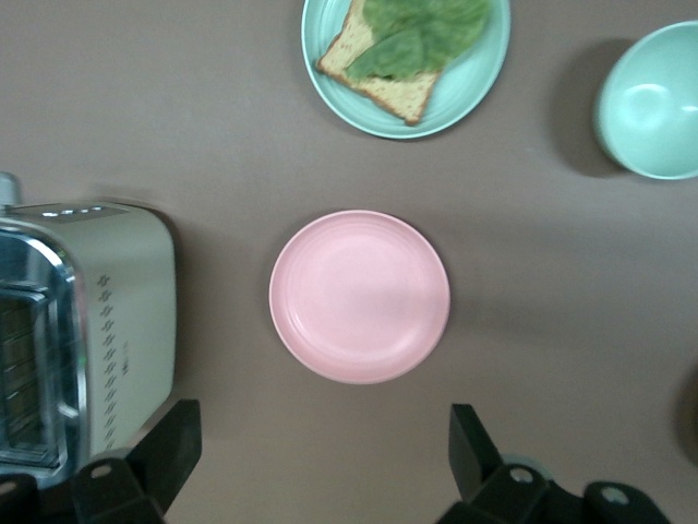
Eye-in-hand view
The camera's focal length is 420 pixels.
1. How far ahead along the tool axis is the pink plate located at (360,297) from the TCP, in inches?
12.8 inches
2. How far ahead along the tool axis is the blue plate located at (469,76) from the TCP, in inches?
11.0 inches
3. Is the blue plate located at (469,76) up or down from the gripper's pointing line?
up
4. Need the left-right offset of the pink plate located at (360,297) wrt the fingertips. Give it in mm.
right: 19 millimeters
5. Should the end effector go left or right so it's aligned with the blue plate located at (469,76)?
right
